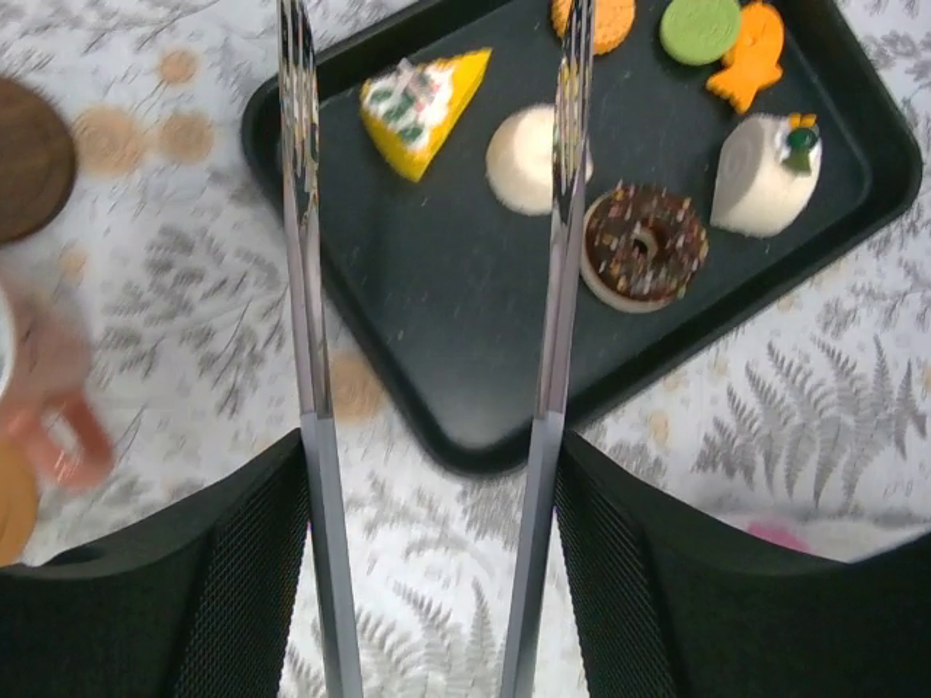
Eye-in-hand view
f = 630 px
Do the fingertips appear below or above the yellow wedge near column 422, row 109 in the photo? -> Below
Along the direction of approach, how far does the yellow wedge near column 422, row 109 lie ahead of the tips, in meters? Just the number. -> 0.214
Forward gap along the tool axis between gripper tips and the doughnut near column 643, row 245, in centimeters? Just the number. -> 19.2
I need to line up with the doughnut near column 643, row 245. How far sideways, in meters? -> right by 0.114
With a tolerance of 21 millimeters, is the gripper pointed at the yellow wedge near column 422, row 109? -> No
